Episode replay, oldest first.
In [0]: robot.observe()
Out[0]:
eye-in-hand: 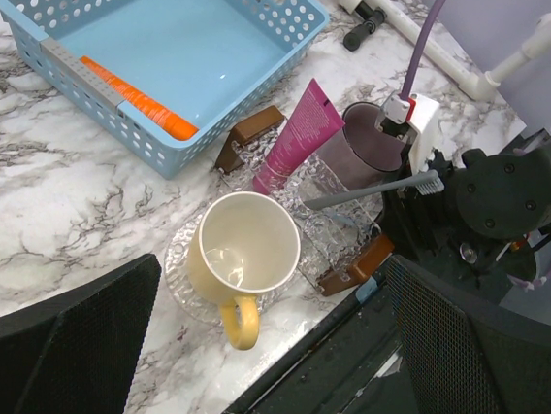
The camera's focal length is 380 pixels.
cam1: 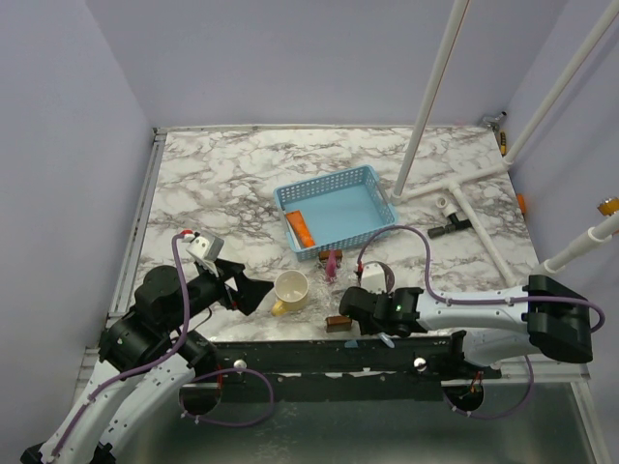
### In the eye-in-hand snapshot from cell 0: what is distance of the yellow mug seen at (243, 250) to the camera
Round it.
Approx. 15 inches.

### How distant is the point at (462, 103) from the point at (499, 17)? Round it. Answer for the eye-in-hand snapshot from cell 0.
Approx. 8 inches.

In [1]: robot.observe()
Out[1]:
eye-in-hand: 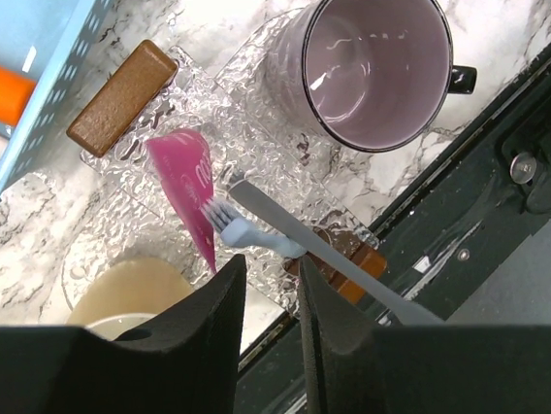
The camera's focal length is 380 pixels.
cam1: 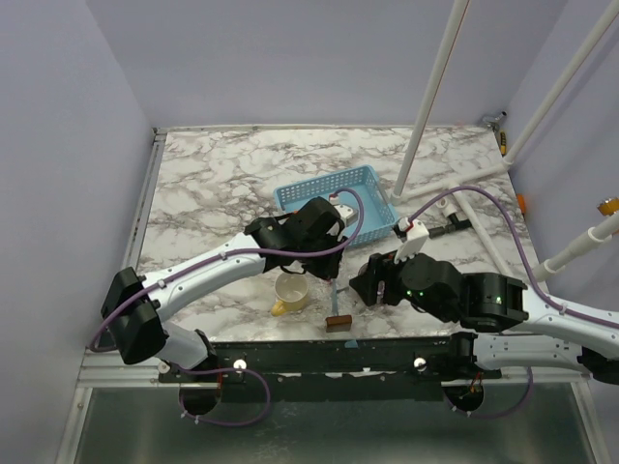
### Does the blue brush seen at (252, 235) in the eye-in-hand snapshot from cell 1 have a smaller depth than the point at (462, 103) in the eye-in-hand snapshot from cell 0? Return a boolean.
True

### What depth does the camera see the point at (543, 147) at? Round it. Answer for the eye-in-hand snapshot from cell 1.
Approx. 13 inches.

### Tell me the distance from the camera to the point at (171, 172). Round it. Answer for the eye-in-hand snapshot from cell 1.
Approx. 5 inches.

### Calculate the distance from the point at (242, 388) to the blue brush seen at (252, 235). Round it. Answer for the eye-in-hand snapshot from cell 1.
Approx. 10 inches.

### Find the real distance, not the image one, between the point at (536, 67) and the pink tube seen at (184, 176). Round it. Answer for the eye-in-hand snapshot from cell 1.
Approx. 14 inches.

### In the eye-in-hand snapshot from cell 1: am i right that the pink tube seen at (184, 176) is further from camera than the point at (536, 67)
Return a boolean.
False

